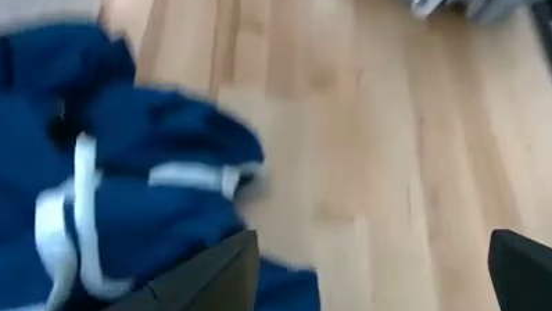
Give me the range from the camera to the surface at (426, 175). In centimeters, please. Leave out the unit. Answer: 36.8
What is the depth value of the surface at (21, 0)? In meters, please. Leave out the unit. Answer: 0.389
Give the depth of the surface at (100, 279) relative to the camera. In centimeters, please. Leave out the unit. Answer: 20.7
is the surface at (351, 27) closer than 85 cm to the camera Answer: Yes.
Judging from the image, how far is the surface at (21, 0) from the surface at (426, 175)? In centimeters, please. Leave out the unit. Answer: 35.7
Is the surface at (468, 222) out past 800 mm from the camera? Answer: No.
